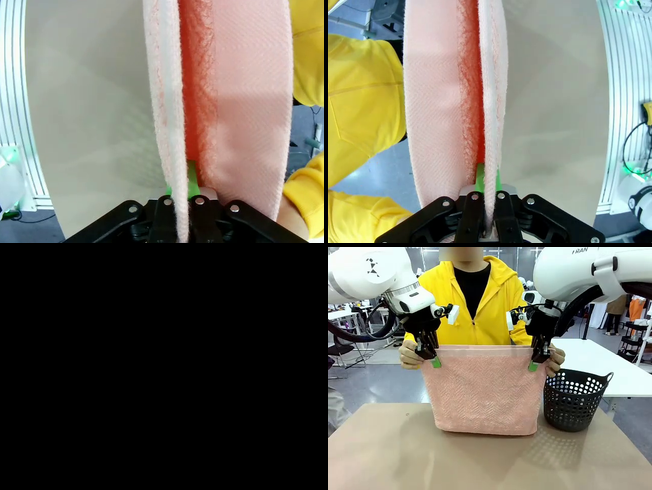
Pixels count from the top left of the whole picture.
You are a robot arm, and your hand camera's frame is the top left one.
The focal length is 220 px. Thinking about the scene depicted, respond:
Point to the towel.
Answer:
(222, 78)

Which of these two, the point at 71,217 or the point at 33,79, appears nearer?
the point at 33,79

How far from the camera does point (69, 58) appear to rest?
425 mm

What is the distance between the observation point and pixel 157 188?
519 mm

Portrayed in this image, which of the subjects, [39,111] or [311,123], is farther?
[311,123]

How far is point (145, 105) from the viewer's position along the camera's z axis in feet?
1.54

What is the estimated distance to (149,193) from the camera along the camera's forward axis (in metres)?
0.52

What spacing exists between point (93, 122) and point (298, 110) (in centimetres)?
161.3

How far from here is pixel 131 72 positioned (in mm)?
449

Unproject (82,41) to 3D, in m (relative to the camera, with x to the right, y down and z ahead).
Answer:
(-0.170, -0.167, 0.421)

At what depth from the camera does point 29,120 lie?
0.57 m

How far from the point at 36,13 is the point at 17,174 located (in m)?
0.48

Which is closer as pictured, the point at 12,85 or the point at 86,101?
the point at 86,101

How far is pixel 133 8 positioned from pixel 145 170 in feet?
1.19

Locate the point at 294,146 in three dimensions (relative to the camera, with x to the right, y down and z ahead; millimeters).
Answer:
(827, 163, 1196)

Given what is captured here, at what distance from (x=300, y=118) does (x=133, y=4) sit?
1.64 m

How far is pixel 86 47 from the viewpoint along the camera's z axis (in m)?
0.42

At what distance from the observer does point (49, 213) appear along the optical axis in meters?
1.49
